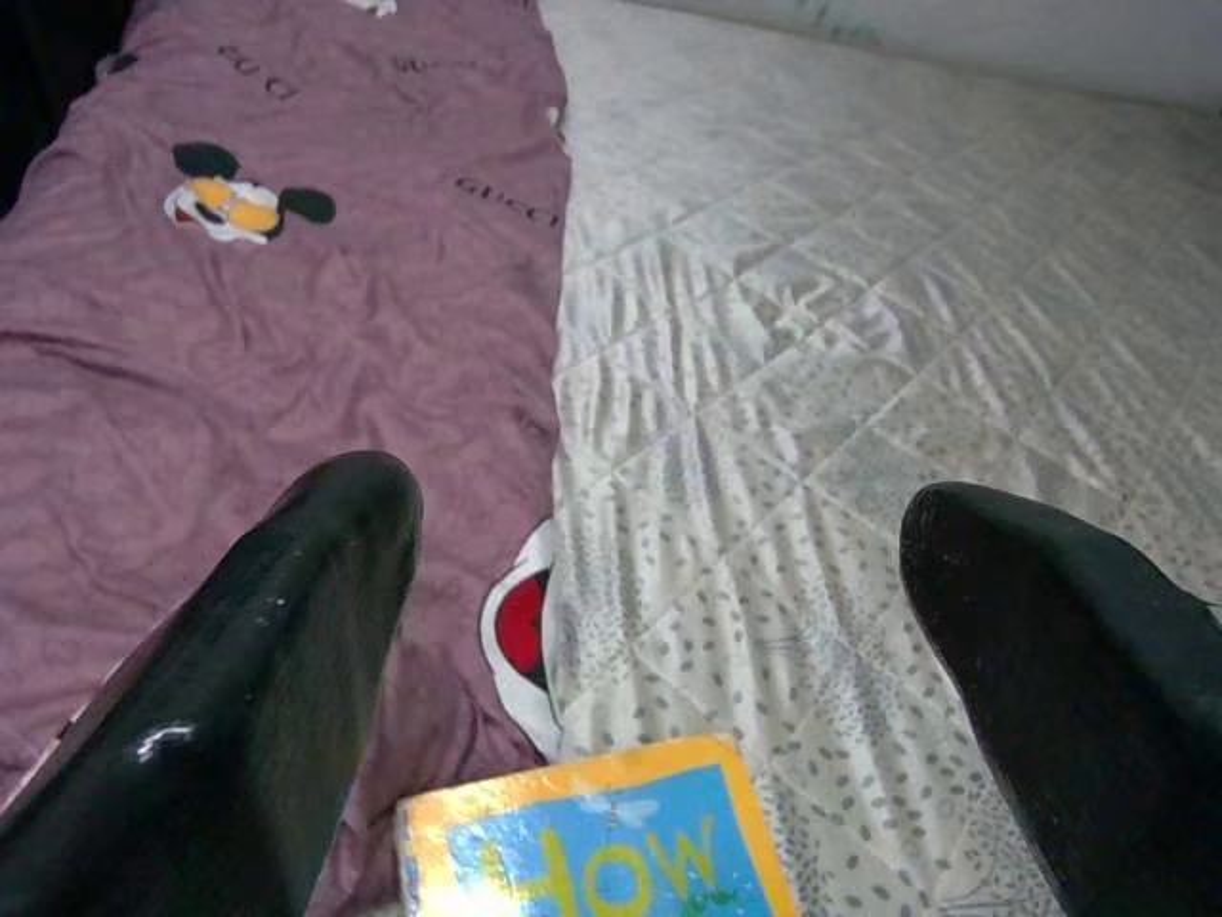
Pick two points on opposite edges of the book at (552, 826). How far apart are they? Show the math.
Actual size ~ 16.7 cm
Opposite edges: (398, 826), (766, 826)
Size in pixels = 766 - 398 = 368 px
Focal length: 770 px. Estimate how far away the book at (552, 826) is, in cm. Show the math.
Depth = focal length * actual size / size in pixels = 770 * 16.7 / 368 = 34.9 cm
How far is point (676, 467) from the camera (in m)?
0.534
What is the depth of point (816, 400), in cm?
61.4
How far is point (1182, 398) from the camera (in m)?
0.731
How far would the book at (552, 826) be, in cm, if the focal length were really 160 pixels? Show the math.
Depth = focal length * actual size / size in pixels = 160 * 16.7 / 368 = 7.3 cm
